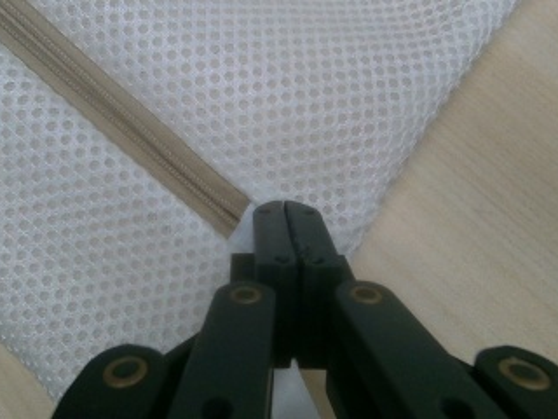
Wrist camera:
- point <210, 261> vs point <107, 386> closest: point <107, 386>
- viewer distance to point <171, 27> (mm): 120
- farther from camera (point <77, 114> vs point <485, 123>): point <485, 123>
